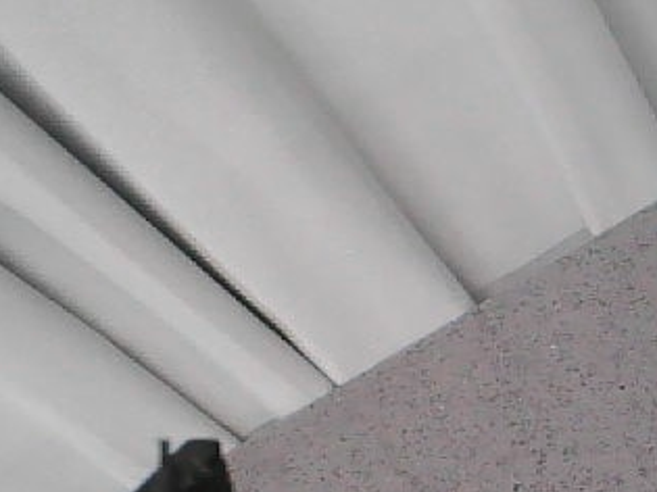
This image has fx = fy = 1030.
What's the depth of pixel x=503, y=486 in this frame, in inches? Answer in a sentence. -> That's 22.2 inches.
How far is pixel x=476, y=213 located from pixel x=503, y=486, in inches? Tell me briefly. -> Around 6.7 inches, point to point.
Please determine how far apart pixel x=514, y=292 and pixel x=522, y=215 are. Answer in inches. Answer in a sentence. -> It's about 2.0 inches.
